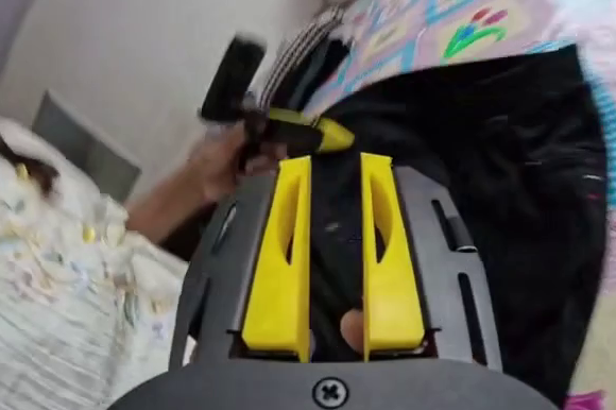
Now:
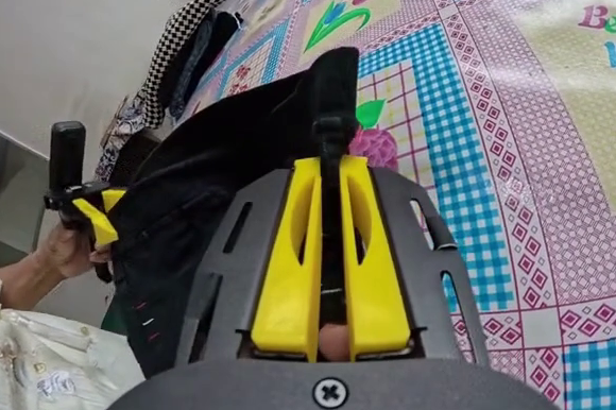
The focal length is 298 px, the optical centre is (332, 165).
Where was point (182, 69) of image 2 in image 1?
[296, 84]
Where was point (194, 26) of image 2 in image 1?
[312, 47]
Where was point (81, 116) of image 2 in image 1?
[172, 127]
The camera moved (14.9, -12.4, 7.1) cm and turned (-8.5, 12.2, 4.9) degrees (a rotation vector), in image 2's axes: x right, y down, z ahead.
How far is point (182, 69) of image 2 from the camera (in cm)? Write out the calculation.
In image 1: (296, 84)
Lens distortion: too large to triangulate
Depth ≈ 106.4 cm
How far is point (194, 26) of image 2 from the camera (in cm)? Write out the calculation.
In image 1: (312, 47)
Lens distortion: too large to triangulate
Depth ≈ 98.6 cm
